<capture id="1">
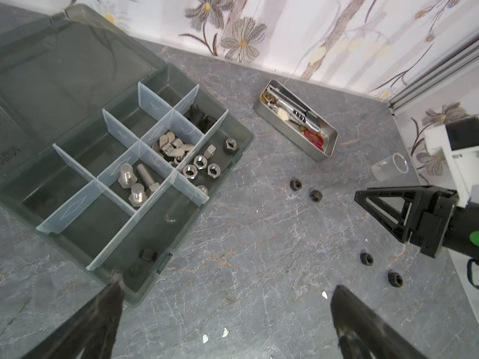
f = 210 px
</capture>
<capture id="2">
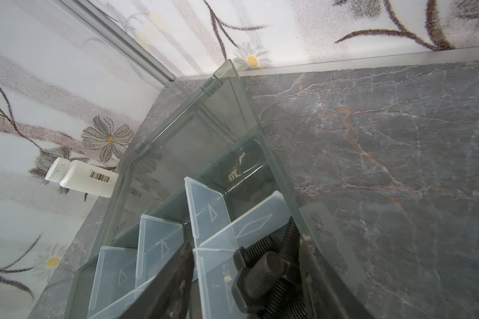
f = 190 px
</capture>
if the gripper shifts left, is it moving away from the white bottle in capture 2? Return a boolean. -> False
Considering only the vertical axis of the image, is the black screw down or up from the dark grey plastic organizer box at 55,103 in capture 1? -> Down.
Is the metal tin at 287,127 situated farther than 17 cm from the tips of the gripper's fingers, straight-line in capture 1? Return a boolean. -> True
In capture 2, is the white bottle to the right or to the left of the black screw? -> Left.
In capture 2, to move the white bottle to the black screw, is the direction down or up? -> Down.
